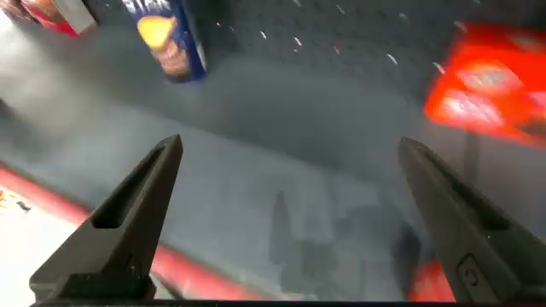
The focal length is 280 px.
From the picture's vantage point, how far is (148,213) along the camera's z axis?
0.089 m

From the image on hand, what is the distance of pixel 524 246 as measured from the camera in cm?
7.1

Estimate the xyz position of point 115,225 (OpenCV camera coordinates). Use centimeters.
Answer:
(-4.7, 2.2, 8.3)

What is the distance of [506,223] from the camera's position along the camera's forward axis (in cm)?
7.8

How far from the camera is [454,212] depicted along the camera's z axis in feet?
0.274

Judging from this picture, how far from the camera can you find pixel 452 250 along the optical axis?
0.282 ft

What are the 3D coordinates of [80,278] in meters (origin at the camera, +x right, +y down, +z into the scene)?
(-0.043, 0.028, 0.062)

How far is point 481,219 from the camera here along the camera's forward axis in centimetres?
8.1

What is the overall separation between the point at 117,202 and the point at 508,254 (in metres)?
0.109

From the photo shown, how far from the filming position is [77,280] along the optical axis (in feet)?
0.200

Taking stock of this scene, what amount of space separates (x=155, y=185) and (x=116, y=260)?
0.030 metres

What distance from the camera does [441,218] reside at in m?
0.091

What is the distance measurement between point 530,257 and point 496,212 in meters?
0.016

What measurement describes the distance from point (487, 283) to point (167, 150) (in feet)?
0.357

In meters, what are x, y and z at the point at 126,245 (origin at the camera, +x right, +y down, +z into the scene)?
(-0.040, 0.025, 0.076)

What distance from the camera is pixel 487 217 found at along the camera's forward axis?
0.269 ft
